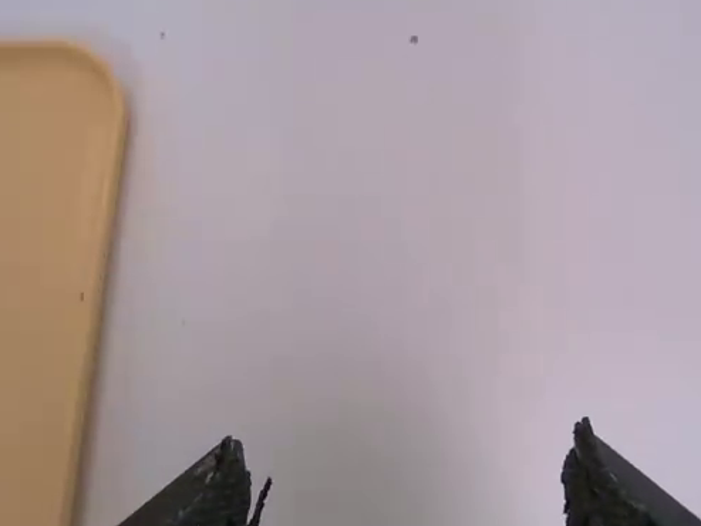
1. Checking: how far is the spot at pixel (317, 73) from my camera right now?
A: 26.8 inches
B: 9.4 inches
C: 45.4 inches
D: 15.8 inches
B
2. Compute the depth of the spot at pixel (256, 108) in camera coordinates.
A: 17.6 inches
B: 9.3 inches
C: 4.9 inches
B
3. what is distance of the spot at pixel (637, 358) to the camera
A: 7.6 inches
B: 3.5 inches
C: 1.6 inches
D: 16.7 inches
A
4. Quick check: how far is the spot at pixel (364, 343) from the spot at pixel (347, 277)?
1.0 inches
5. From the camera, how far is the spot at pixel (637, 266)?
A: 8.0 inches
B: 17.4 inches
C: 1.7 inches
D: 3.7 inches
A
